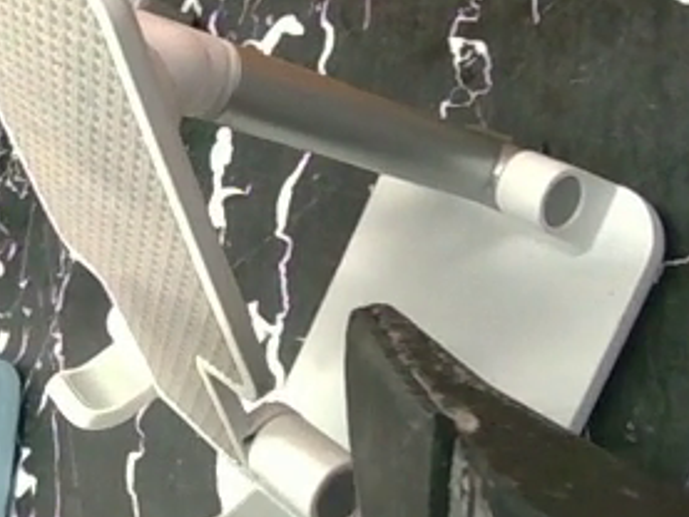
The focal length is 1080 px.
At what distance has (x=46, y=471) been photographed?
1.002 feet

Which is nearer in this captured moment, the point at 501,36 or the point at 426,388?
the point at 426,388

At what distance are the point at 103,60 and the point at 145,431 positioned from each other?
0.578 ft

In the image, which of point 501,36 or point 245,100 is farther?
point 501,36

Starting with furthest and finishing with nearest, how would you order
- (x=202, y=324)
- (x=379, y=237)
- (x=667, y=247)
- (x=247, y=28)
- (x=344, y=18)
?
(x=247, y=28) > (x=344, y=18) > (x=379, y=237) > (x=667, y=247) > (x=202, y=324)

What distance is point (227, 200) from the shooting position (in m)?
0.28

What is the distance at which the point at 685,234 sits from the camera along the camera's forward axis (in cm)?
19.2

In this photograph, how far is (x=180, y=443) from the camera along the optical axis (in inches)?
10.57

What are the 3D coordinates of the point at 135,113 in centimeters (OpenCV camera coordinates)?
(-2.3, -1.6, 11.7)

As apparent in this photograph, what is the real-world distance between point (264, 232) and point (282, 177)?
1.4 centimetres

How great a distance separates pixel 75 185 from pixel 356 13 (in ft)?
0.40

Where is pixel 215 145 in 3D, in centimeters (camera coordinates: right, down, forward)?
(-3.5, -3.0, 28.6)

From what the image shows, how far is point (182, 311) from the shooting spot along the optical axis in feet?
0.48

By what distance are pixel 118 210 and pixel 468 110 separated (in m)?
0.10

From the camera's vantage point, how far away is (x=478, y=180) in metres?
0.19

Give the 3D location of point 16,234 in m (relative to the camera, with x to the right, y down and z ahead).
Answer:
(-0.110, -0.008, 0.350)

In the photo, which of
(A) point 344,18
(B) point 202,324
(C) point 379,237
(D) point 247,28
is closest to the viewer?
(B) point 202,324

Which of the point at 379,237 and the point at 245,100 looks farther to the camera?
the point at 379,237

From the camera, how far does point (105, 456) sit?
0.944 ft

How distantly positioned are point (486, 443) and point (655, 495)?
0.050 feet

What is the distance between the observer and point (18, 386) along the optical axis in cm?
32.1

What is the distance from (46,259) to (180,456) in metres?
0.10

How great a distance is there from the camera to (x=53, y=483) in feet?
0.99
